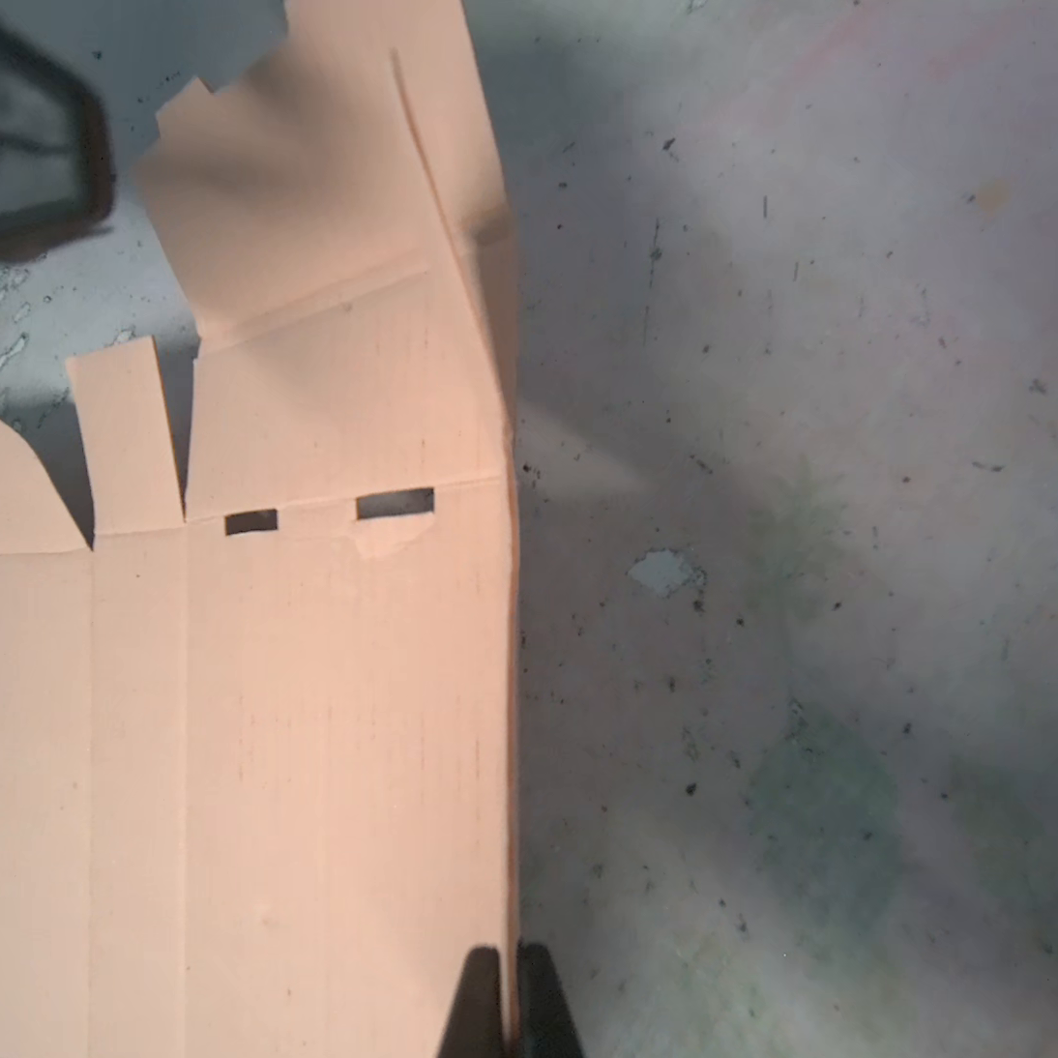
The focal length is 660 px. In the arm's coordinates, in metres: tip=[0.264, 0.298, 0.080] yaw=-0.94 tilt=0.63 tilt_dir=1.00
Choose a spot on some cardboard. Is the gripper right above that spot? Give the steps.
Cardboard: at (132, 783)
Going straight down, the gripper lands at: (562, 862)
Gap right in the image: about -0.100 m
Gap up in the image: about 0.017 m
Image right, in the arm's axes = (cos(yaw), sin(yaw)) = (cos(-0.94), sin(-0.94)) = (0.590, -0.808)
Image up, in the arm's axes = (-sin(yaw), cos(yaw)) = (0.808, 0.590)
Move = gap right * image right + gap up * image up = -0.100 * (0.590, -0.808) + 0.017 * (0.808, 0.590) = (-0.045, 0.091) m
New position = tip + move = (0.264, 0.298) + (-0.045, 0.091) = (0.219, 0.389) m
Distance to move = sqrt((-0.045)^2 + 0.091^2) = 0.102 m
Lined up (within 0.02 m)? 0.102 >= 0.02, so no
